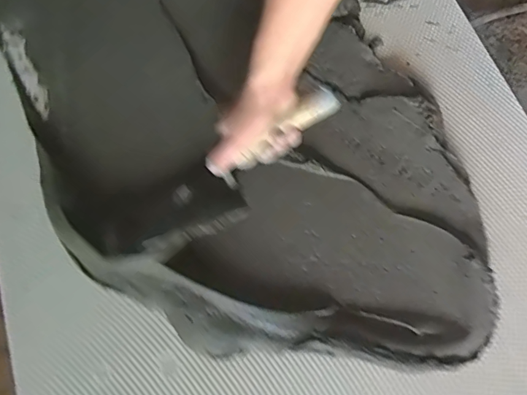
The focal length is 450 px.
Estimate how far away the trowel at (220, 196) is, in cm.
57.3
